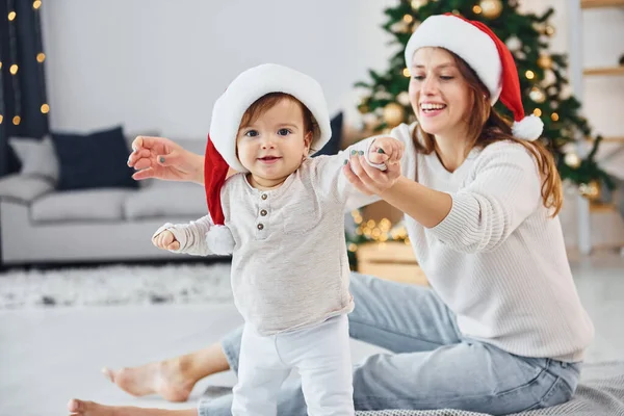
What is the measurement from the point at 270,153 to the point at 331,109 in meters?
4.35

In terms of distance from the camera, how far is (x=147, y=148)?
67.2 inches

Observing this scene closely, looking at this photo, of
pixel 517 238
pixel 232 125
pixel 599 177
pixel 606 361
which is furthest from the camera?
pixel 599 177

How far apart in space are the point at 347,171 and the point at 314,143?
226mm

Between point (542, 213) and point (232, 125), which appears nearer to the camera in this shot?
point (232, 125)

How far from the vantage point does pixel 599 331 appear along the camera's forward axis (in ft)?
9.59

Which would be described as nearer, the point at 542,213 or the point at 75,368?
the point at 542,213

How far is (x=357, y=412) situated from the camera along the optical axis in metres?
1.73

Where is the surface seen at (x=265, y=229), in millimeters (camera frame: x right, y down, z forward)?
(-87, 40, 1460)

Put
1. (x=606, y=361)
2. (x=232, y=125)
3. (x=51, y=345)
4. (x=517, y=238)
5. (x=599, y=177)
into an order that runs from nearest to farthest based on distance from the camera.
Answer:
(x=232, y=125)
(x=517, y=238)
(x=606, y=361)
(x=51, y=345)
(x=599, y=177)

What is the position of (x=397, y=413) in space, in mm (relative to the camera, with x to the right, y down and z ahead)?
(189, 453, 1709)

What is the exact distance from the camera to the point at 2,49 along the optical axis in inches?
208

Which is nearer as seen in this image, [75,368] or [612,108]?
[75,368]

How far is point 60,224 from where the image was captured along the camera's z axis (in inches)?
185

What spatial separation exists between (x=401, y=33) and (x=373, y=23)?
168 cm

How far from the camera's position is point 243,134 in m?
1.46

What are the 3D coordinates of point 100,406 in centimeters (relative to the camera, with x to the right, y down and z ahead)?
(-50, 47, 184)

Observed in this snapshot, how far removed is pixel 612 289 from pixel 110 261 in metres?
2.89

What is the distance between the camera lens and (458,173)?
70.0 inches

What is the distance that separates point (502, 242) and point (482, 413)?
15.0 inches

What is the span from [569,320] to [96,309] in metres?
2.42

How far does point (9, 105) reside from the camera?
213 inches

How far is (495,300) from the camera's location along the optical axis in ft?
5.73
